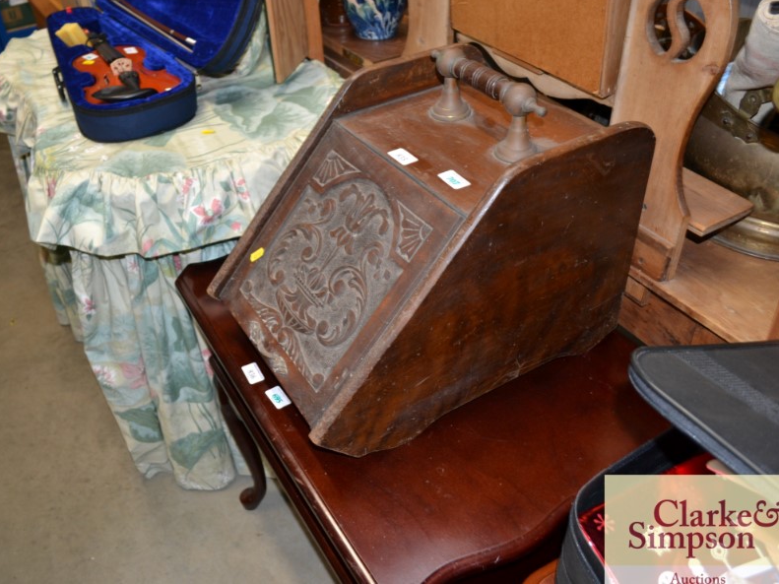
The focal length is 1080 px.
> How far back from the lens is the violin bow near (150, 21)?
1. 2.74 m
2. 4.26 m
1. 2.74 m
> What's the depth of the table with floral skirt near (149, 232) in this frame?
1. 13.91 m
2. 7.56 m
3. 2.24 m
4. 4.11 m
3. 2.24 m
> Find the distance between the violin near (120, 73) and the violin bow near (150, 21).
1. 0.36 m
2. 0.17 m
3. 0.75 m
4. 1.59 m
1. 0.36 m
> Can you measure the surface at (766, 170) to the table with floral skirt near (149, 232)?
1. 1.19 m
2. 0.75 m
1. 1.19 m
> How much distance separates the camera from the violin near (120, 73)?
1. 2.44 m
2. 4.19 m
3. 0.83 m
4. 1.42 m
1. 2.44 m
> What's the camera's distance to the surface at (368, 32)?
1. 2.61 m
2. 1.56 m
1. 2.61 m
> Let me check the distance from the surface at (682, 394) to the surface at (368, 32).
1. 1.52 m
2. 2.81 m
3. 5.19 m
1. 1.52 m
